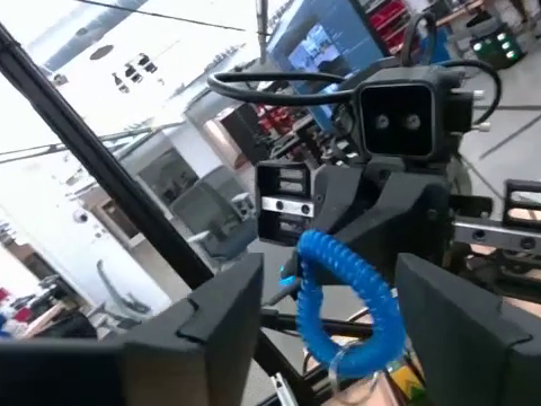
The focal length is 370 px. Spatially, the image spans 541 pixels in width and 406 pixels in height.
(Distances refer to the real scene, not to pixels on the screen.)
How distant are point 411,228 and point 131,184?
489 mm

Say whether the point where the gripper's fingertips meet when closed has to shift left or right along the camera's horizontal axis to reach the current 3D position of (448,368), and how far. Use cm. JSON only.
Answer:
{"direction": "right", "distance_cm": 1.9}

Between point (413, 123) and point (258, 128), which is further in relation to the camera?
point (258, 128)

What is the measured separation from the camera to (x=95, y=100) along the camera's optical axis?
471.3 cm

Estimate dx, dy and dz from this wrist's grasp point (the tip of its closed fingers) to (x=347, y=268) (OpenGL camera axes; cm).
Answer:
(1.0, -0.5, -2.2)

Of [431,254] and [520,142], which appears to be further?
[520,142]

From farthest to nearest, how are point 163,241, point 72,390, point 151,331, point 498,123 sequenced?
point 498,123, point 163,241, point 151,331, point 72,390

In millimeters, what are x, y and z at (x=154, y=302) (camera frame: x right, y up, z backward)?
(-1054, -918, -3439)

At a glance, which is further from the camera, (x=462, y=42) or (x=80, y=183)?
(x=462, y=42)

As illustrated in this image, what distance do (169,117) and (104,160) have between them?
4603 mm

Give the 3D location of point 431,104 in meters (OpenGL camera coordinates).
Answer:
(0.088, 0.054, -0.194)

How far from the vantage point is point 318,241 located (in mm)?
140

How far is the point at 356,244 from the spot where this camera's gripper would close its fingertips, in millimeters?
54

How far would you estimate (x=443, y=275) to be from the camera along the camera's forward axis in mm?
84

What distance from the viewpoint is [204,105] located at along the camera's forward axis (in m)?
5.008

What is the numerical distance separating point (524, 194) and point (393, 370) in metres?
0.406

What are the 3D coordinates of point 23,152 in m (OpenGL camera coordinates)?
(-2.306, 0.469, -3.575)

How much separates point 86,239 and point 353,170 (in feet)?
12.155

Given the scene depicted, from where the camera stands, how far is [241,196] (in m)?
3.552

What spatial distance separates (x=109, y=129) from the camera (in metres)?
4.740

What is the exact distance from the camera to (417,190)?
0.573 ft

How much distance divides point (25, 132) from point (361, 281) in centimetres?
415.8

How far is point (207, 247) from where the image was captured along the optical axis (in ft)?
10.874

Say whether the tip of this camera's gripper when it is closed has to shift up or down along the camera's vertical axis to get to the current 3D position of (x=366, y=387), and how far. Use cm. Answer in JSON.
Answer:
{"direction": "down", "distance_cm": 30.9}

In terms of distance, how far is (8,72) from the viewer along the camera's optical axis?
20.72 inches

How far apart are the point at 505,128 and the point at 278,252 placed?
2.829 m

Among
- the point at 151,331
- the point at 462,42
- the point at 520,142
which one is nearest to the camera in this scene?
the point at 151,331
